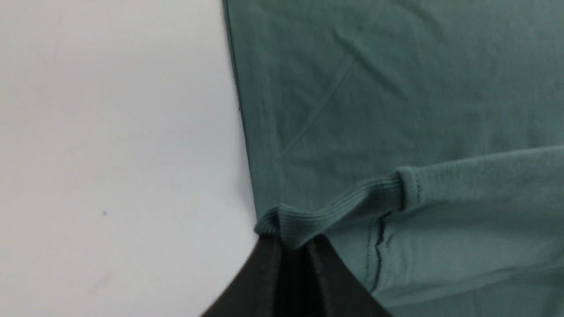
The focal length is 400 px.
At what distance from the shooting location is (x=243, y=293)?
82 millimetres

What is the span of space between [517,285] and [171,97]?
11.80 inches

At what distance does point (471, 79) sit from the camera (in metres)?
0.314

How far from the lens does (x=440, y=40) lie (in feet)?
1.040

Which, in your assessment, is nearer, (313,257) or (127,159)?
(313,257)

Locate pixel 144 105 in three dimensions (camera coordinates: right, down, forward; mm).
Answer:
(-109, -45, 311)

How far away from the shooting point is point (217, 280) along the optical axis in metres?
0.297

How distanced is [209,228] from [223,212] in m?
0.016

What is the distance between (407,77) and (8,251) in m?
0.333

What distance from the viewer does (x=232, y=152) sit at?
0.306 meters

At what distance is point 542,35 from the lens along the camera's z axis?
1.042 ft

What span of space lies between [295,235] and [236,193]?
0.647 ft

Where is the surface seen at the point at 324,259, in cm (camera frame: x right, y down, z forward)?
(1.0, 2.4, 9.7)

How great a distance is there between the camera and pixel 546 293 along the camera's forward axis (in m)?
0.299

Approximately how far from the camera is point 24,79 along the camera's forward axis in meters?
0.314

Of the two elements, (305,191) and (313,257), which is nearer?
(313,257)

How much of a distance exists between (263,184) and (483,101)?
183 millimetres

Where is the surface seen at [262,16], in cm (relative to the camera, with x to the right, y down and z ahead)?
(-1.7, -11.6, 31.6)

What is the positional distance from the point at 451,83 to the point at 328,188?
0.421 ft

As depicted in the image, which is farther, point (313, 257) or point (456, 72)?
point (456, 72)

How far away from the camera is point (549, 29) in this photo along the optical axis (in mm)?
319
